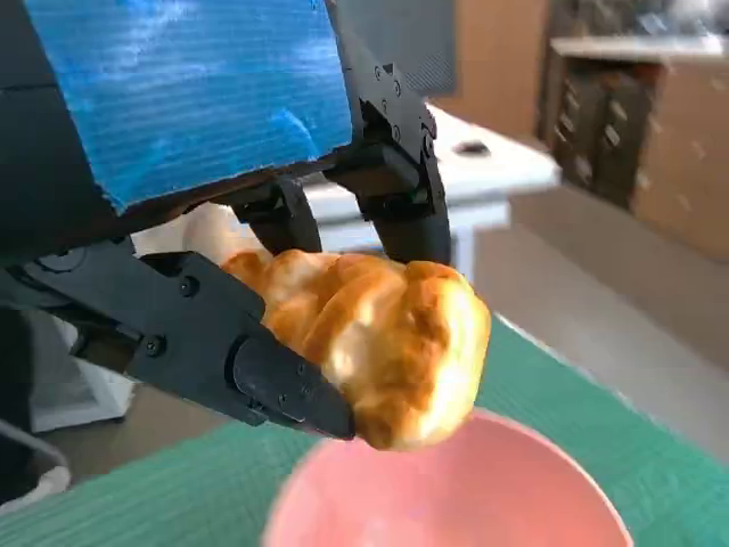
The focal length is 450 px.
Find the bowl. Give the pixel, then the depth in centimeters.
(457, 495), 30.7 cm

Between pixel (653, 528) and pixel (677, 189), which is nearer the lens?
pixel (653, 528)

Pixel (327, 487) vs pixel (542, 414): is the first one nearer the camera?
yep

